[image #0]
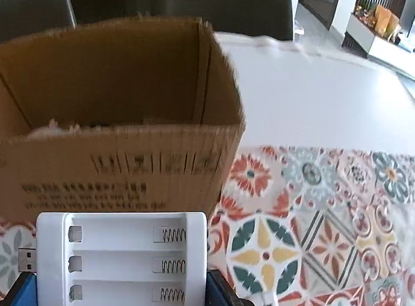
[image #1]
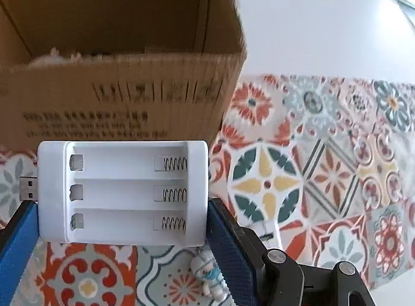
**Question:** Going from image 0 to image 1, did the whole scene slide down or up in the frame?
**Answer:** up

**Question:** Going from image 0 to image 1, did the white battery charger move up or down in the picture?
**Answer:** up

